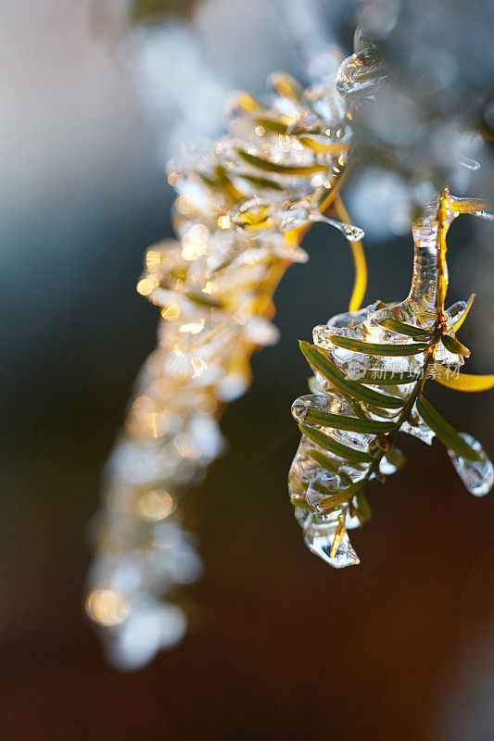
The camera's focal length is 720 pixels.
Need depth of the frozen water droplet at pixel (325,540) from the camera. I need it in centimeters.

Looks like 10.6 centimeters.

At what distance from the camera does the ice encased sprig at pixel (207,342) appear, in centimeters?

Estimated at 15.0 centimeters.

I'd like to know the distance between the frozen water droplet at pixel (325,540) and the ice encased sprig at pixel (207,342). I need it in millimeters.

Roughly 57 millimeters in a straight line.

